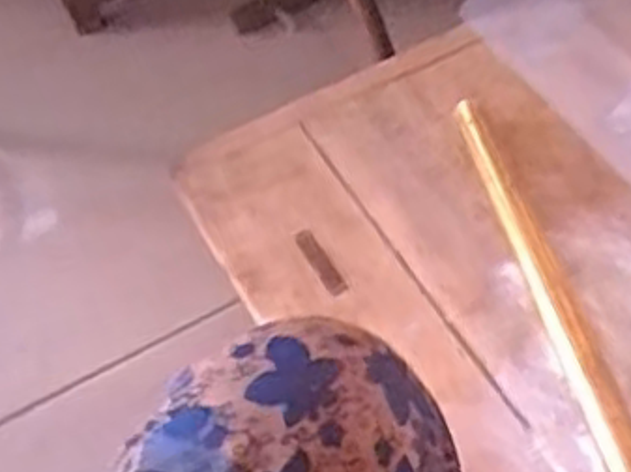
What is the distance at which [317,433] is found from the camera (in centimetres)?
42.4

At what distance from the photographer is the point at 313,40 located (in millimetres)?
1301

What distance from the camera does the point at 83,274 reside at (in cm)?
113.6

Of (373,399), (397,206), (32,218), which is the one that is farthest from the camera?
(32,218)

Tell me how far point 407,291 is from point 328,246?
62 mm

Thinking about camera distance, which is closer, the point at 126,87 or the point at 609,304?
the point at 609,304

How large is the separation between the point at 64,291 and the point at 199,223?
401 mm

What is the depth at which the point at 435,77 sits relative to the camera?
0.81 metres

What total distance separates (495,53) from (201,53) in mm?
592

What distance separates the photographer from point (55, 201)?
121.5 centimetres

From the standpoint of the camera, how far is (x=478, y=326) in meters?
0.67

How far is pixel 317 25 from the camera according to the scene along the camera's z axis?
4.221 feet

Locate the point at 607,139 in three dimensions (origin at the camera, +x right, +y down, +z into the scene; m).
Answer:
(0.193, -0.064, 0.737)

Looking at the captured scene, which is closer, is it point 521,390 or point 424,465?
point 424,465

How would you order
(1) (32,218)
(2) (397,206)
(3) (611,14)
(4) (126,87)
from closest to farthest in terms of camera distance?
(2) (397,206), (3) (611,14), (1) (32,218), (4) (126,87)

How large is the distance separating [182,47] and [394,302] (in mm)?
706

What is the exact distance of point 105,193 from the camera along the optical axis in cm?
122.3

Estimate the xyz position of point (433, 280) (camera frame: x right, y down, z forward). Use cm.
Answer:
(7.2, 2.7, 69.4)

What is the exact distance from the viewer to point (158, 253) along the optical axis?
1112mm

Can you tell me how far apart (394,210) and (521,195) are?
0.08 m

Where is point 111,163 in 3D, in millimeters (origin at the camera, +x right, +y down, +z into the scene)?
(-217, -77, 1242)

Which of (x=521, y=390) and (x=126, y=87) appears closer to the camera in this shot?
(x=521, y=390)

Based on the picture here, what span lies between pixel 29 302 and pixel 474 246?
57.8 cm
